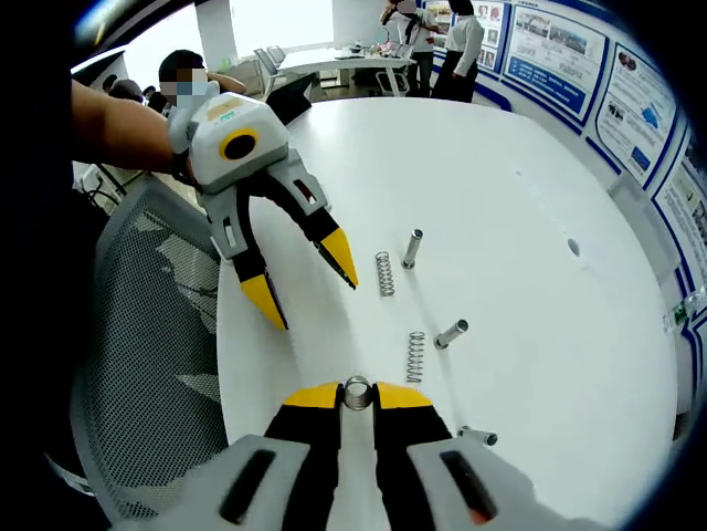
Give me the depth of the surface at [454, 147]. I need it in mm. Approximately 432 mm
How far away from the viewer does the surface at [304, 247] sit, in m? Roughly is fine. Approximately 0.29 m
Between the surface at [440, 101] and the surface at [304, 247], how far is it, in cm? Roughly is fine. Approximately 76 cm
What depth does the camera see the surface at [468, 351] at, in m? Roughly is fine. Approximately 0.22 m
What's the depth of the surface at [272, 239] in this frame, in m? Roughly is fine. Approximately 0.30 m
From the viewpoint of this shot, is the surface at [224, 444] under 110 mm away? Nope
